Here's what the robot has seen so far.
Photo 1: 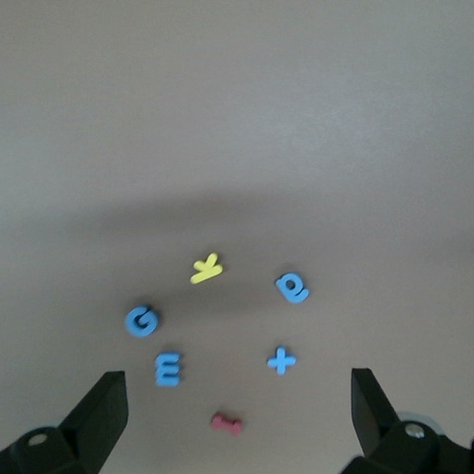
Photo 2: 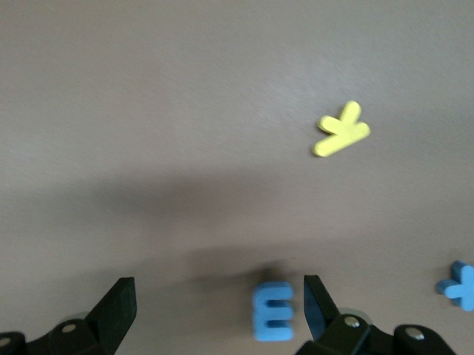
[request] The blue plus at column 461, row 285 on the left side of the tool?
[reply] no
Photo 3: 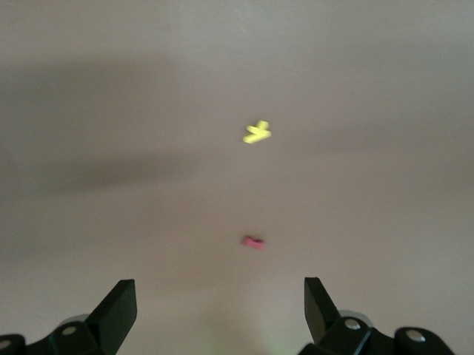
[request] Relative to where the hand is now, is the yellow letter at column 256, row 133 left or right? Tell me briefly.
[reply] Right, that's it.
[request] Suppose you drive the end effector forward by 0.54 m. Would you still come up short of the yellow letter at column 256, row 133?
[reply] no
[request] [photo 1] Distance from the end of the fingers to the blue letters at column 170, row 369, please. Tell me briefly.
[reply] 0.275 m from the fingertips.
